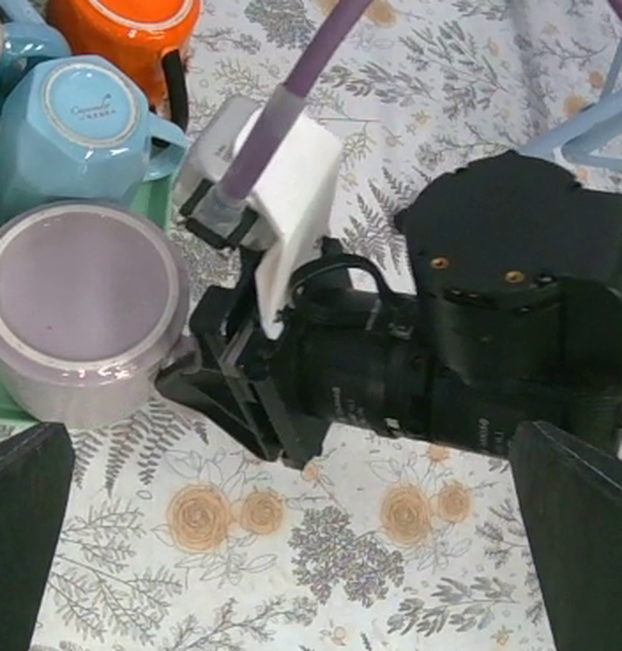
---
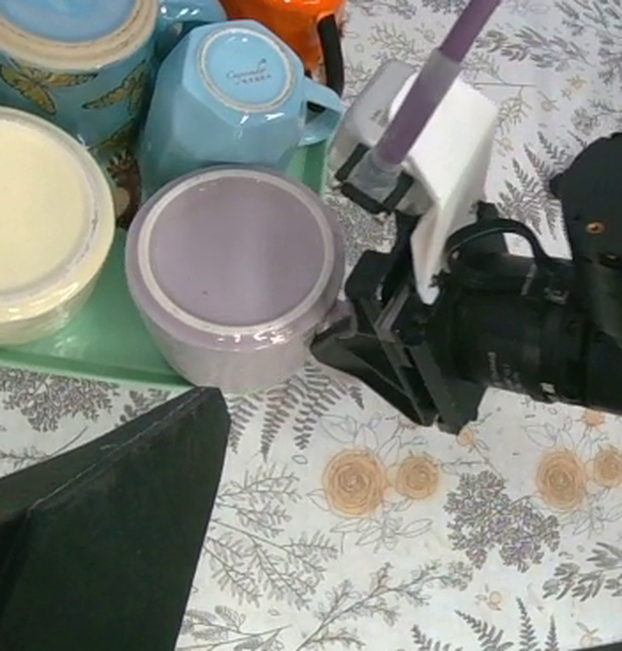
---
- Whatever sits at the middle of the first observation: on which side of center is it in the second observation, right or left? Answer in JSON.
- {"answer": "right"}
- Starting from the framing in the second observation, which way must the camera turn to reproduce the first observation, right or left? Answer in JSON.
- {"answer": "right"}
